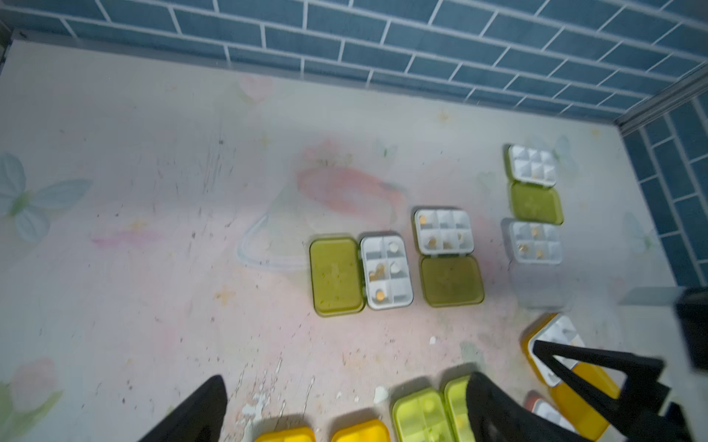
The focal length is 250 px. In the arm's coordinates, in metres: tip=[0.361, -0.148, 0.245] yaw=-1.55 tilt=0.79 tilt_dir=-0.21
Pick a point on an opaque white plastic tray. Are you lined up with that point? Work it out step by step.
Opaque white plastic tray: at (387, 272)
Where the gripper would land, going straight down: (304, 336)
Offset right in the picture ≈ 0.108 m
Offset up in the picture ≈ 0.076 m
Picture right, in the arm's axes = (cos(yaw), sin(yaw)) = (cos(-1.55), sin(-1.55)) = (0.021, -1.000)
Picture up, in the arm's axes = (-sin(yaw), cos(yaw)) = (1.000, 0.021)
Move = offset right · picture right + offset up · picture up = 0.108 · (0.021, -1.000) + 0.076 · (1.000, 0.021) = (0.078, -0.106) m
Target = tip + move = (0.361, -0.148) + (0.078, -0.106) = (0.439, -0.254) m
Length of the move = √(0.078² + (-0.106)²) = 0.132 m
Lined up (within 0.02 m)? 0.132 ≥ 0.02, so no
